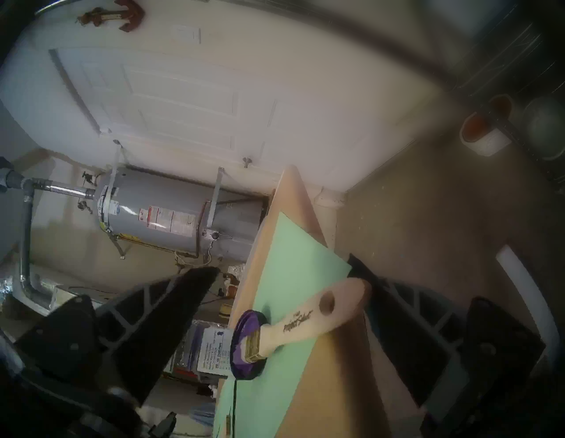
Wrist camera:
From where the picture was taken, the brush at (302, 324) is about 4.6 inches away.
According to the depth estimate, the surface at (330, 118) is 41.6 inches from the camera.
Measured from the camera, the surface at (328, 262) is 5.2 inches away.
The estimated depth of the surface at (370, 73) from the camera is 29.6 inches.
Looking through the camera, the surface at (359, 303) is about 3.1 inches away.
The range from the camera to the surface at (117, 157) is 61.9 inches.
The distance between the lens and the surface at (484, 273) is 24.4 inches.
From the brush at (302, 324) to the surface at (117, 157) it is 80.0 inches.
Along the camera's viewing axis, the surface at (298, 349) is 5.3 inches out.
